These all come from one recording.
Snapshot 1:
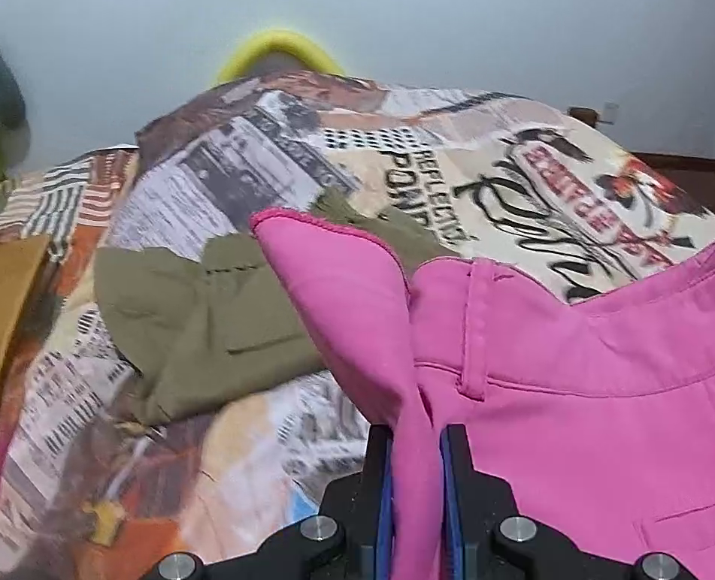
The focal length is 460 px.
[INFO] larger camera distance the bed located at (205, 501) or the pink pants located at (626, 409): The bed
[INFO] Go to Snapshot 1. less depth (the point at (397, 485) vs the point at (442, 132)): The point at (397, 485)
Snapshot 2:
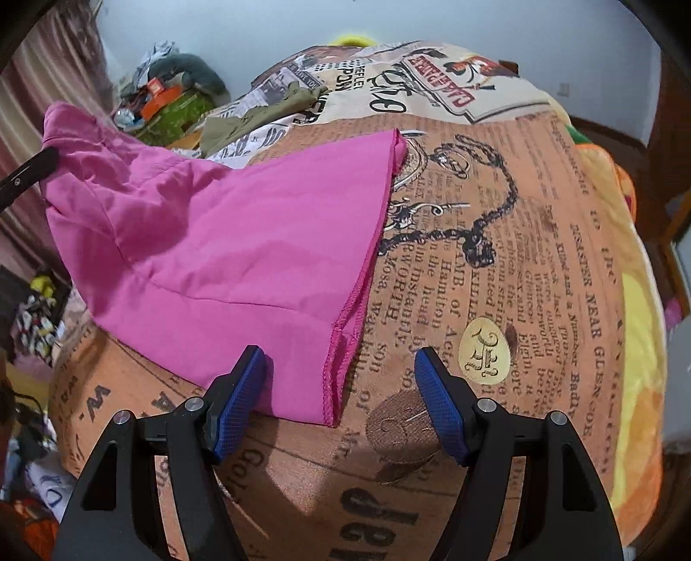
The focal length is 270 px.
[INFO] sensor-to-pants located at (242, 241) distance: 16 centimeters
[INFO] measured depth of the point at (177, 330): 13 centimeters
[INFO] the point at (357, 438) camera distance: 9 centimeters
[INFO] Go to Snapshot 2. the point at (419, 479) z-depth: 8 centimeters
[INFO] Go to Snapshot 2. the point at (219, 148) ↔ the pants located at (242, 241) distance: 38 centimeters
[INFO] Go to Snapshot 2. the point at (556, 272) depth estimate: 15 centimeters
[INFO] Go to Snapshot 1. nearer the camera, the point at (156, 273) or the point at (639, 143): The point at (156, 273)
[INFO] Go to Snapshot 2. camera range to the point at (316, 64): 53 centimeters
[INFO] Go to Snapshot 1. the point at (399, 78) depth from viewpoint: 142 centimeters
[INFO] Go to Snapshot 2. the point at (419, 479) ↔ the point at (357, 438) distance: 3 centimeters
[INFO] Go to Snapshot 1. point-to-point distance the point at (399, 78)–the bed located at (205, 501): 145 centimeters
